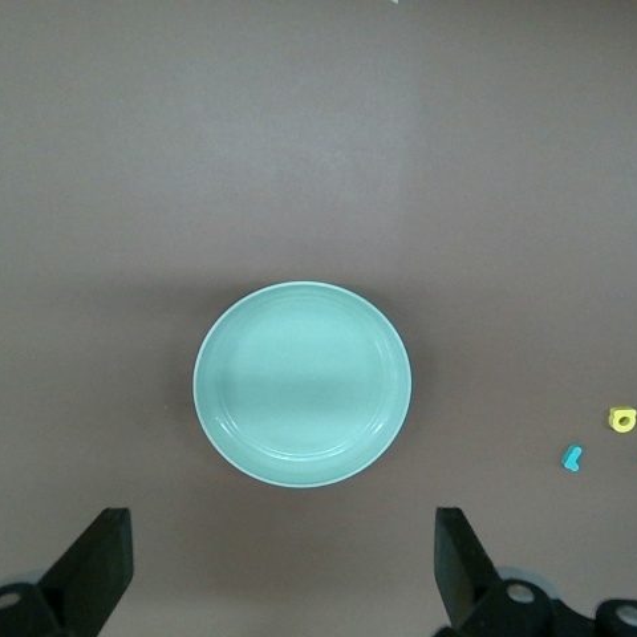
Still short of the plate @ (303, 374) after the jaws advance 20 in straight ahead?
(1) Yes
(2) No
(2) No
